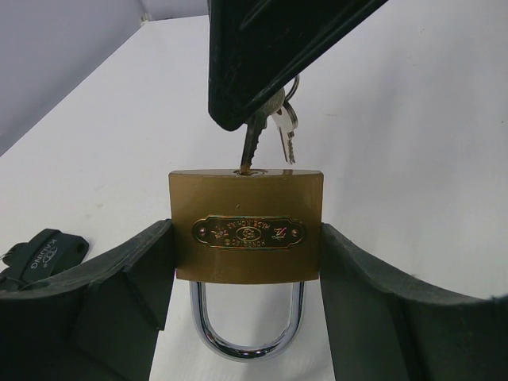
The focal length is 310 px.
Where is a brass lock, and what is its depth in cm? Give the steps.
Position in the image: (248, 229)
Edges: (173, 227), (320, 227)
Span in the image = 320 - 173 = 147 px
Real span: about 6.4 cm
Distance from the camera = focal length * real span / span in the image = 310 * 6.4 / 147 = 13.5 cm
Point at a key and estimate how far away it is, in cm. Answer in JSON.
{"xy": [286, 121], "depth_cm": 14.4}
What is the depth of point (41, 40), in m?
0.554
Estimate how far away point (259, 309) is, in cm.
23.3
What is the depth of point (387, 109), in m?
0.333
